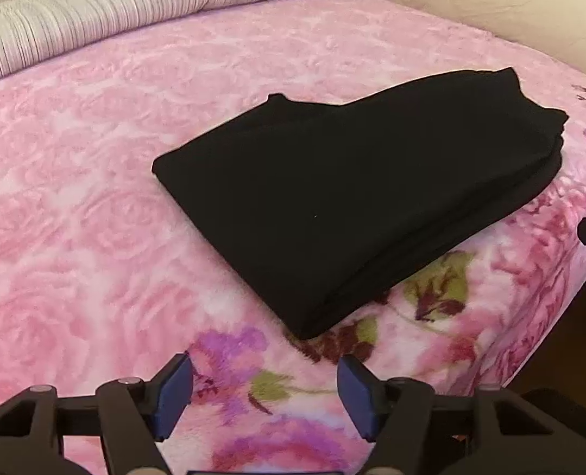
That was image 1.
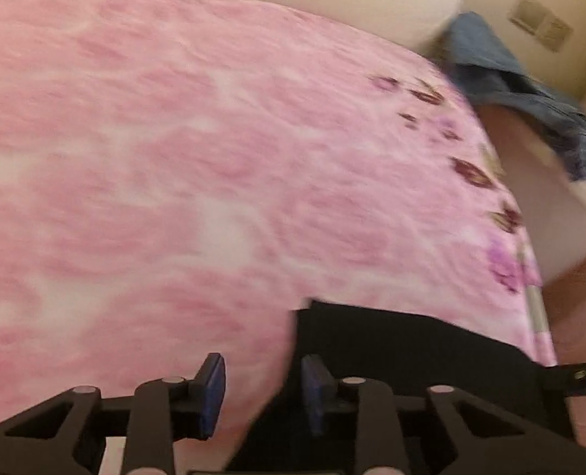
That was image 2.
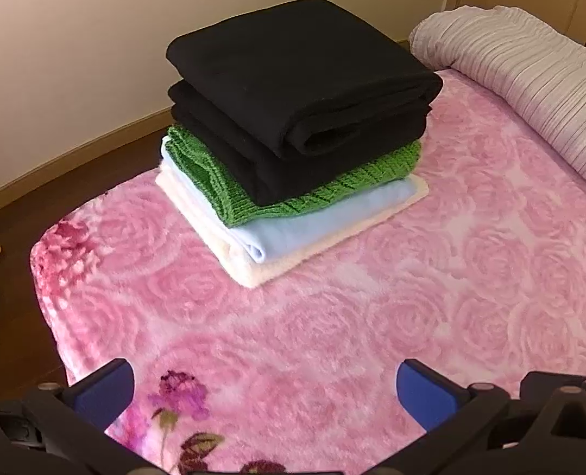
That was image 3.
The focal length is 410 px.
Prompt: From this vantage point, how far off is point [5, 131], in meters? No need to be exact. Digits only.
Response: 1.00

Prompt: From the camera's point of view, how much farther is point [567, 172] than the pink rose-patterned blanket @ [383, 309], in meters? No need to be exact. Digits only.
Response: 0.22

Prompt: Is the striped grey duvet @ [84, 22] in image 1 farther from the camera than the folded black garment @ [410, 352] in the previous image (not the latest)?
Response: yes

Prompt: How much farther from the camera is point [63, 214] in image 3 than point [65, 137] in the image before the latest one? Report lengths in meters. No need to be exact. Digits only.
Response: 0.83

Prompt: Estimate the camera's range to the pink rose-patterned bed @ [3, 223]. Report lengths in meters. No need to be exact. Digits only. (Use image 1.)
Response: 0.32

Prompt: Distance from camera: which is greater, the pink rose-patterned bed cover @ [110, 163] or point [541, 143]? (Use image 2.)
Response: point [541, 143]

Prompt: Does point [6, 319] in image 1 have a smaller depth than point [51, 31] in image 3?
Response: yes

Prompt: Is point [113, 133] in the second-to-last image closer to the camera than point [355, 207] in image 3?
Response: yes

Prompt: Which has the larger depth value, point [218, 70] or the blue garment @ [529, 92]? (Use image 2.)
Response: blue garment @ [529, 92]

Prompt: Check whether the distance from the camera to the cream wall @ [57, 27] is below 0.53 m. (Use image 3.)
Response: no

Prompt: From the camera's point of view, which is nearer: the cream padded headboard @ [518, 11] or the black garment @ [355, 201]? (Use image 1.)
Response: black garment

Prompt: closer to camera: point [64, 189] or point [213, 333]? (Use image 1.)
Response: point [213, 333]

